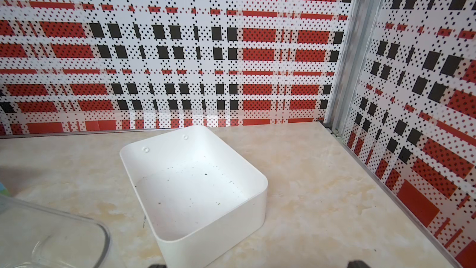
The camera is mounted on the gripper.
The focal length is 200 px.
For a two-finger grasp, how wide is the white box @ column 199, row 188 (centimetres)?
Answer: Close to 15.4 centimetres.
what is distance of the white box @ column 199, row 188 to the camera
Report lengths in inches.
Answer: 11.9 inches or so.
